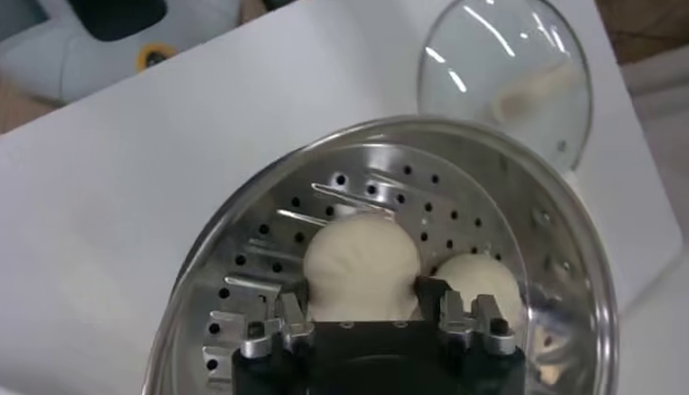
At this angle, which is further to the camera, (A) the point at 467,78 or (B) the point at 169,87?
(A) the point at 467,78

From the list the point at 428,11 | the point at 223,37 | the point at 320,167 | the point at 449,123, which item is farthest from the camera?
the point at 428,11

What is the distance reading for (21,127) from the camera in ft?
1.071

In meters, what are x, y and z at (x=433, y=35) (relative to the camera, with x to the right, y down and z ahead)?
(0.111, -0.203, 0.461)

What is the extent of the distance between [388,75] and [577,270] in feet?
0.956

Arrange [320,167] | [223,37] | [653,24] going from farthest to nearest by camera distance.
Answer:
1. [653,24]
2. [223,37]
3. [320,167]

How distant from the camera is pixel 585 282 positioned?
260 mm

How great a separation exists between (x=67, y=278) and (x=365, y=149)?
29.7cm

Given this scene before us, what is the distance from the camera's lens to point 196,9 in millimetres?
835

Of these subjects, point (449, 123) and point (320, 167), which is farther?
point (320, 167)

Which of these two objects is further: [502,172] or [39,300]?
[39,300]

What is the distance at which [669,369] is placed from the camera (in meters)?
0.460

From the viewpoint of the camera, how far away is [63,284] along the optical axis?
33.4cm

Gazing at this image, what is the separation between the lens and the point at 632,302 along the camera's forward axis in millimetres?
560

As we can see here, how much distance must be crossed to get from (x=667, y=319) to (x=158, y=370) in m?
0.656

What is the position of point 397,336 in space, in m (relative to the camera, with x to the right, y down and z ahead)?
(0.023, 0.060, 0.158)

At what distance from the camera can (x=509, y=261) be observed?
30.5cm

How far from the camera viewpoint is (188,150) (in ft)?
1.213

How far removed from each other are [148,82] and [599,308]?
43.1cm

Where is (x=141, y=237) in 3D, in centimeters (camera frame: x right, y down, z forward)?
(-19.5, 3.9, 35.5)

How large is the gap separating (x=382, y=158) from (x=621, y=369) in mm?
489

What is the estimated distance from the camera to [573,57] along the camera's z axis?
0.532 m

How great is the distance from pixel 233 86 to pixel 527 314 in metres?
0.352
